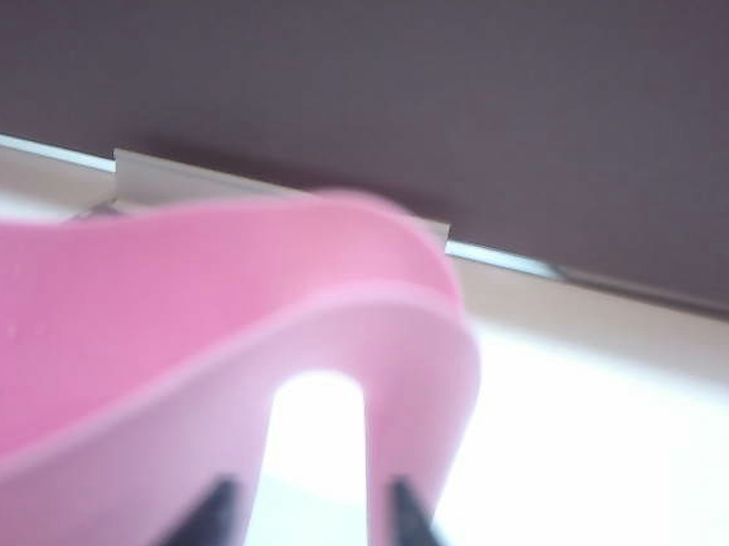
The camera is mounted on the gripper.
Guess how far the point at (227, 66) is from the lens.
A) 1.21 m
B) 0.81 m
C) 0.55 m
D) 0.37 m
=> C)
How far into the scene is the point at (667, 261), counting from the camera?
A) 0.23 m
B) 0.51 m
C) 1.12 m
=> B)
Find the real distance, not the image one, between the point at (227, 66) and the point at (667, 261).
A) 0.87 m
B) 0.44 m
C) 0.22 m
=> B)
